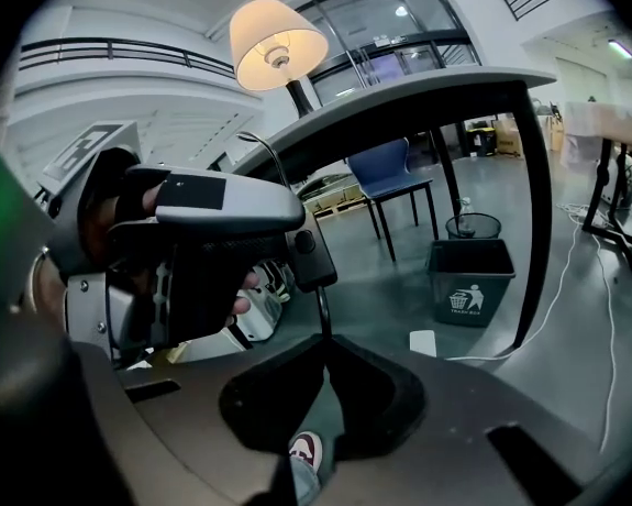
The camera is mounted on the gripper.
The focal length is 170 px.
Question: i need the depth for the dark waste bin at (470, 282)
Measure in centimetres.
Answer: 35.5 centimetres.

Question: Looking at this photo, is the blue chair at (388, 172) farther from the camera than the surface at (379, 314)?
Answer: Yes.

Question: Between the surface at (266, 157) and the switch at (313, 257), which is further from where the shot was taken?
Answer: The surface at (266, 157).

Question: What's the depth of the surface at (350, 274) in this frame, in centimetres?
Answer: 105.7 centimetres.

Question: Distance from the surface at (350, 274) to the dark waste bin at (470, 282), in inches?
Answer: 29.0 inches.

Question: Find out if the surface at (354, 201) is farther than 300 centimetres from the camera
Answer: No.

